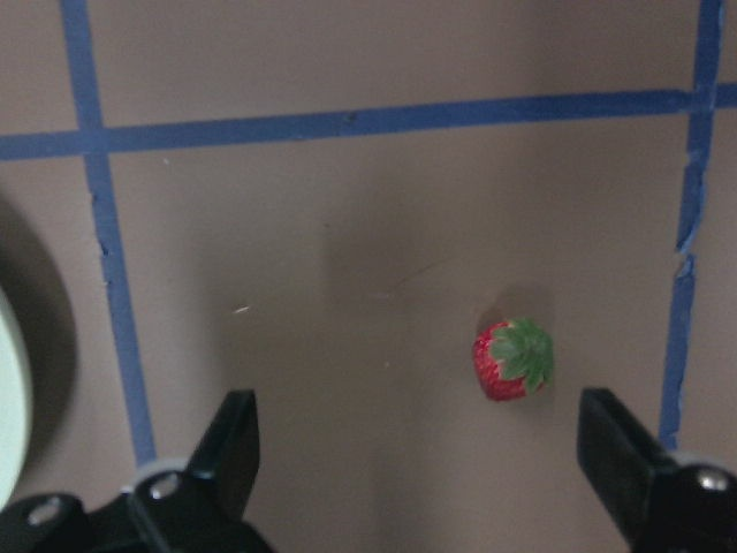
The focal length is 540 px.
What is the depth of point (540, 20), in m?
0.201
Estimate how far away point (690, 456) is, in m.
0.250
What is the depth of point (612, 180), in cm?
21.7
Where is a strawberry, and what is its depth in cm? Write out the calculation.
Location: (513, 351)
Opposite edges: (475, 368), (551, 349)
Size in pixels = √((551 - 475)² + (368 - 349)²) = 78 px
True size ≈ 3.4 cm
Distance from the camera = focal length × true size / size in pixels = 540 × 3.4 / 78 = 23.5 cm
